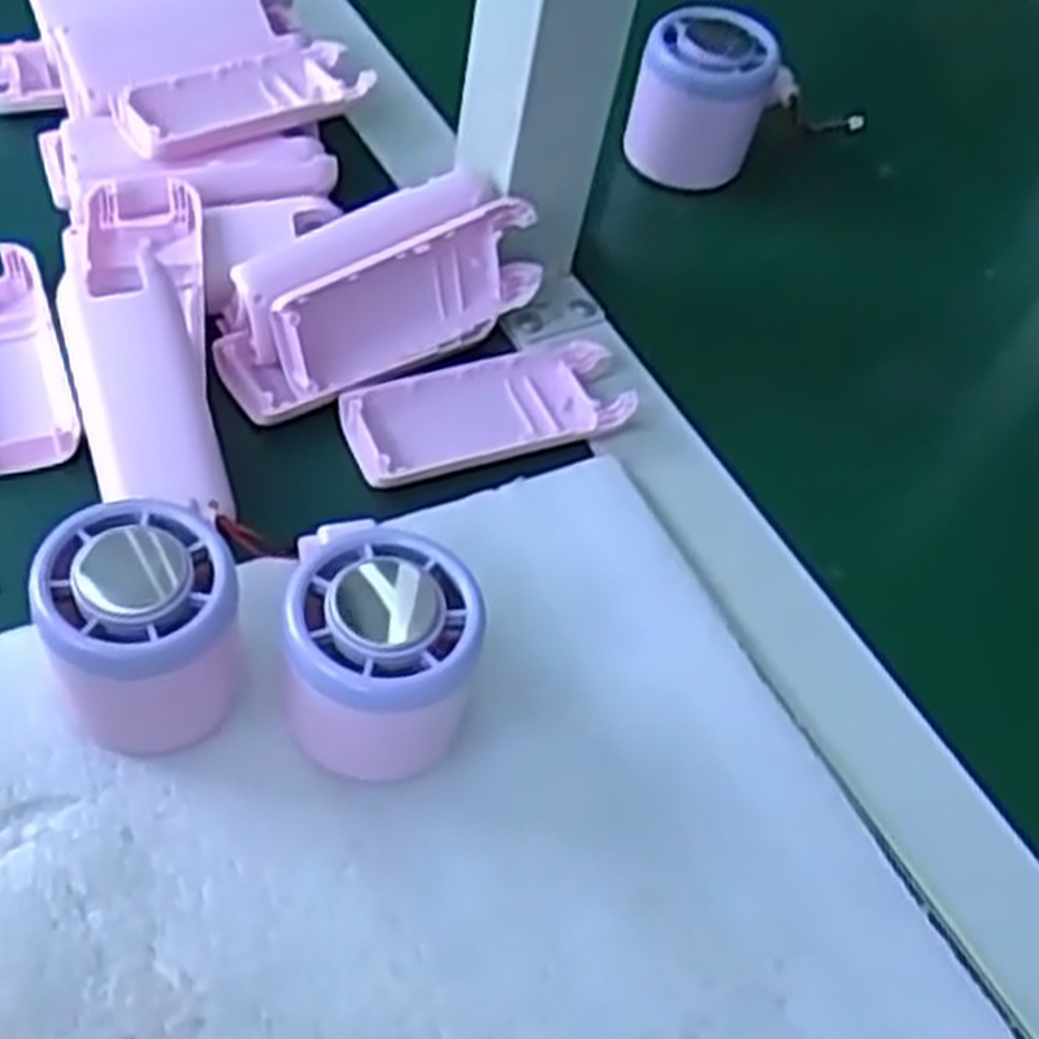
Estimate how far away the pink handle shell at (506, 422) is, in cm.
44.9
